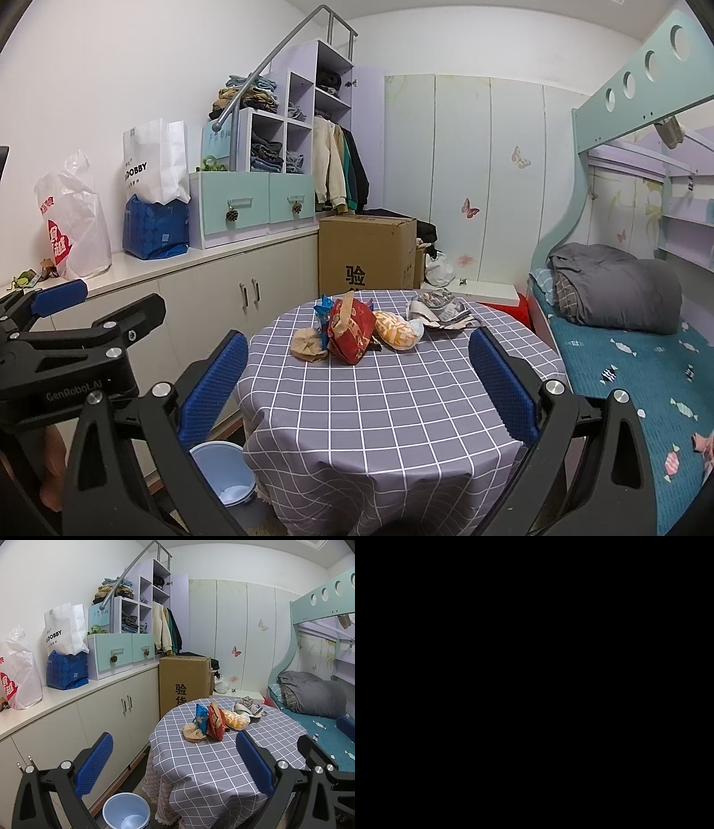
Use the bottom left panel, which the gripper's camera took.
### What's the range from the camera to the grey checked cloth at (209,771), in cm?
30.8 centimetres

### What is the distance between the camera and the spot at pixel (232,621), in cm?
169.8 centimetres

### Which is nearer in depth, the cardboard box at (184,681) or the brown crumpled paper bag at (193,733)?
the brown crumpled paper bag

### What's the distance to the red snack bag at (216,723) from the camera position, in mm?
392 millimetres

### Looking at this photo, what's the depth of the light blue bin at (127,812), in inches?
25.0 inches

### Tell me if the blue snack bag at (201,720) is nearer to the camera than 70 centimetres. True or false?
true

